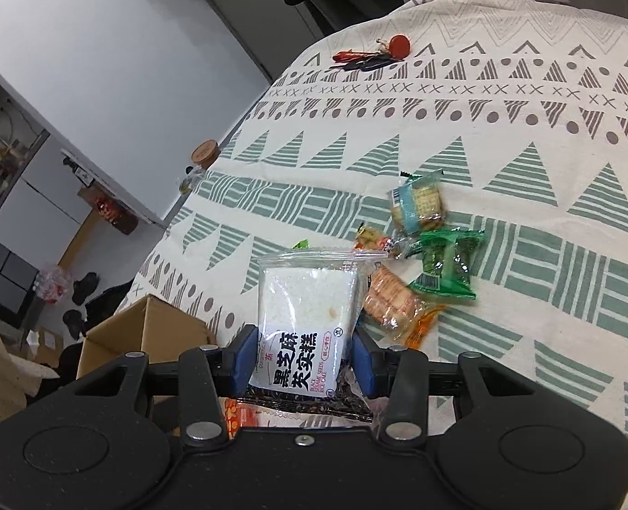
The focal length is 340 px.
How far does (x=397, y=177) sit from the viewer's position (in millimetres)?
341

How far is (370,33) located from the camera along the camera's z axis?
529 mm

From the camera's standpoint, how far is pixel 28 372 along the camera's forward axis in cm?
72.1

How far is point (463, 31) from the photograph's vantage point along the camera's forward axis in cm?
41.9

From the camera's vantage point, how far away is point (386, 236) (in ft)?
0.950

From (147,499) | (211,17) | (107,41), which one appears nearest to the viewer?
(147,499)

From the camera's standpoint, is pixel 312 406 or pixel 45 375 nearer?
pixel 312 406

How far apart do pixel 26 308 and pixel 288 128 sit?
122.01 inches

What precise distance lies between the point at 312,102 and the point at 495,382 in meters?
0.526

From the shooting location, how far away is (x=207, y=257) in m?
0.452

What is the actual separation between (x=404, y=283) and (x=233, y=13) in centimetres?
160.1

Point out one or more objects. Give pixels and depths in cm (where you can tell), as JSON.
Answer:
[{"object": "biscuit packet", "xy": [416, 205], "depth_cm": 28.8}, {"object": "white sesame rice cake packet", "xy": [309, 310], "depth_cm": 13.2}, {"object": "box", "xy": [144, 329]}, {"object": "dark green packet", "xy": [448, 265], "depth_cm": 23.6}]

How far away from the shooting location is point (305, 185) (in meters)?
0.419

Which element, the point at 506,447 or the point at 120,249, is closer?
the point at 506,447

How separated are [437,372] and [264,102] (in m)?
0.623

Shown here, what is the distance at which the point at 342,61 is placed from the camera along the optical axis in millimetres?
546

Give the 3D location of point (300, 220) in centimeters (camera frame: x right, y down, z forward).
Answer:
(-1.6, -4.0, 39.6)

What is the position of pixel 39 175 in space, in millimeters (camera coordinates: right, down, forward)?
(-1928, -552, 1777)
